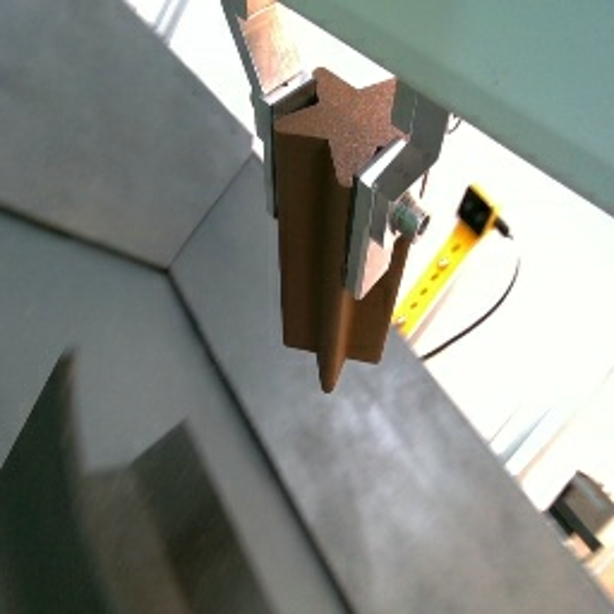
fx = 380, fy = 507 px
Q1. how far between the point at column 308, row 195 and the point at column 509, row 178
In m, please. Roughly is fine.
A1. 0.47 m.

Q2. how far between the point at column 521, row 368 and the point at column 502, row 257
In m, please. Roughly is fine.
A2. 0.11 m.

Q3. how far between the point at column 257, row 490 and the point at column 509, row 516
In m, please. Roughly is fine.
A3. 0.25 m.

